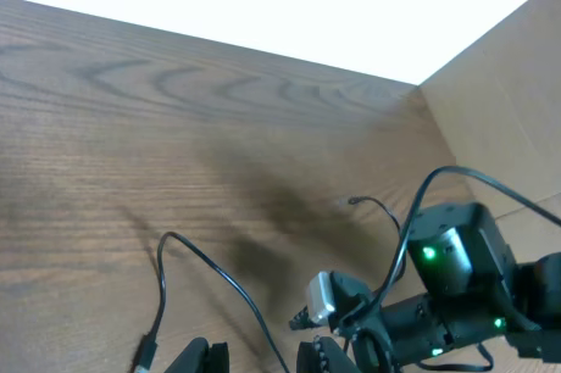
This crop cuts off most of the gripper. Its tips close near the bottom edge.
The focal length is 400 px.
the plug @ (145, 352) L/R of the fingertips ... left
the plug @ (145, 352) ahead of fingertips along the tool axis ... 219 millimeters
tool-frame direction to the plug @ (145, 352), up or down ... down
